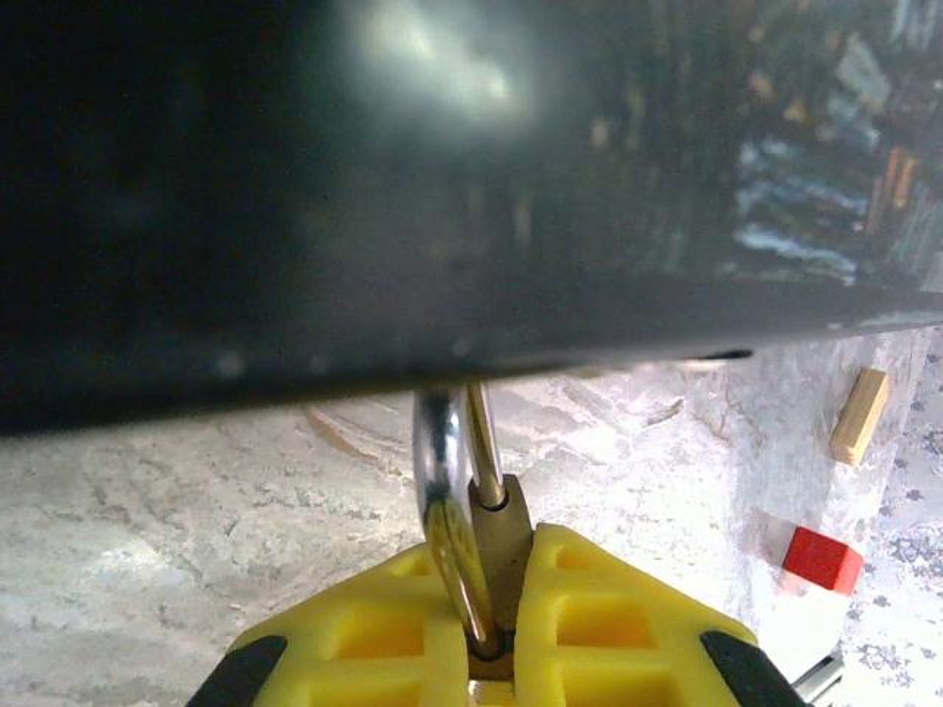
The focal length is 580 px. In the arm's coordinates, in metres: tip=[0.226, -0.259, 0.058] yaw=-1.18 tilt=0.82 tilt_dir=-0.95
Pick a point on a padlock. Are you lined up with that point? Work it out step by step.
Padlock: pixel (504, 538)
Going straight down, the gripper lands at: (335, 478)
Error right in the picture: about -0.002 m
Error up in the picture: about 0.009 m, after correcting for the viewing angle (in raw pixels, the point is below the landing spot)
Picture right, in the arm's axes = (cos(yaw), sin(yaw)) = (cos(-1.18), sin(-1.18)) = (0.381, -0.925)
Picture up, in the arm's axes = (-sin(yaw), cos(yaw)) = (0.925, 0.381)
Move = error right * picture right + error up * picture up = -0.002 * (0.381, -0.925) + 0.009 * (0.925, 0.381) = (0.008, 0.005) m
Goal = tip + move = (0.226, -0.259) + (0.008, 0.005) = (0.234, -0.254) m
Length of the move = sqrt(0.008^2 + 0.005^2) = 0.009 m
Lined up (within 0.02 m)? 0.009 < 0.02, so yes
